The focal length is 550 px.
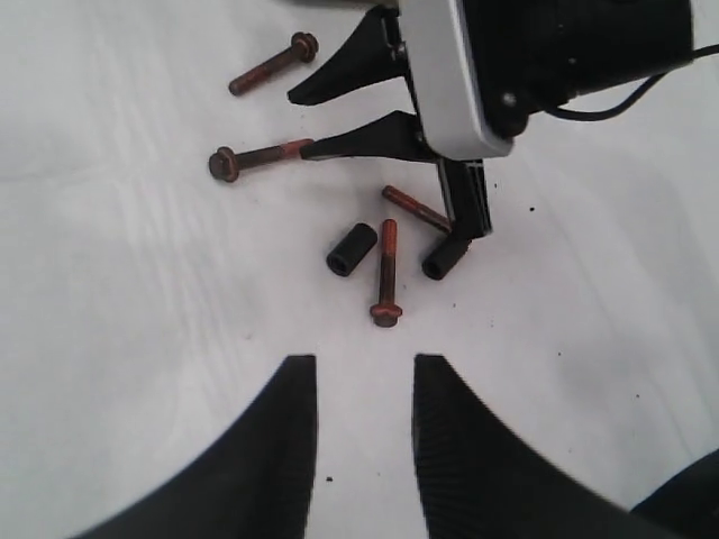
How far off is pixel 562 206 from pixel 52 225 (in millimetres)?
397

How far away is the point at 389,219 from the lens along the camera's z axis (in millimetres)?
374

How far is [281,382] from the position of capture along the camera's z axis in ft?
0.332

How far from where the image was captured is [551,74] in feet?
0.698

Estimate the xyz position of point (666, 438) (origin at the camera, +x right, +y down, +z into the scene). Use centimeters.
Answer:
(25.0, 15.8, 45.7)

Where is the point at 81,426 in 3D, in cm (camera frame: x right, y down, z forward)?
(-12.4, 8.0, 24.9)

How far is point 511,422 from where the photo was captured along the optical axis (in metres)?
0.378

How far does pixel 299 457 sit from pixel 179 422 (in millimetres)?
199

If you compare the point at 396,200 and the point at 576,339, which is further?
the point at 576,339

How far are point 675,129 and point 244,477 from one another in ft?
2.384

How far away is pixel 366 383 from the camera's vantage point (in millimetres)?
331

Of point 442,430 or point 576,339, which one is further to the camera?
point 576,339

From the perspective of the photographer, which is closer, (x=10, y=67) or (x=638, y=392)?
(x=10, y=67)

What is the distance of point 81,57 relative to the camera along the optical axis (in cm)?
30.5

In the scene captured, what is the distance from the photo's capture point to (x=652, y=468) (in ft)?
1.428

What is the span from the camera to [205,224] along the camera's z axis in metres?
0.311

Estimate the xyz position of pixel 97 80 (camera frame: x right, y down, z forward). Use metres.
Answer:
(-0.144, -0.090, 0.306)

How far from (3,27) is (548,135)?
0.428 m

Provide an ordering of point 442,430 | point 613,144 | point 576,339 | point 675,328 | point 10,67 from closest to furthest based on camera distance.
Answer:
point 442,430
point 10,67
point 576,339
point 675,328
point 613,144

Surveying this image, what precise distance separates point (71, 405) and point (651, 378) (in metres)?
0.438

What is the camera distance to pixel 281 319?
1.035 feet

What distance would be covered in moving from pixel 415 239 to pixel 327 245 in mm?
71

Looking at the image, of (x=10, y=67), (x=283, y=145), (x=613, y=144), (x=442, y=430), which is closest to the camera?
(x=442, y=430)
